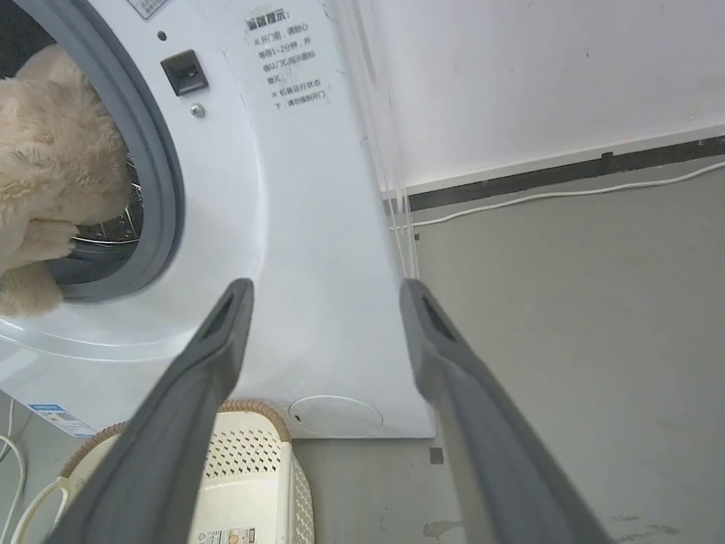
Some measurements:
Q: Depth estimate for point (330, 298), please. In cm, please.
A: Around 30.2 cm.
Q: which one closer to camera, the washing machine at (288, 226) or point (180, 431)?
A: Point (180, 431), I think.
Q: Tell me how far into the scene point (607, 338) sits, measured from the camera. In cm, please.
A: That's 55.5 cm.
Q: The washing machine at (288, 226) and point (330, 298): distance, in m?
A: My estimate is 0.076 m.
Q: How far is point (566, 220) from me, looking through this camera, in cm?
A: It's roughly 74.2 cm from the lens.
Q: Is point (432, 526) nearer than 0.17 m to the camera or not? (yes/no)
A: no
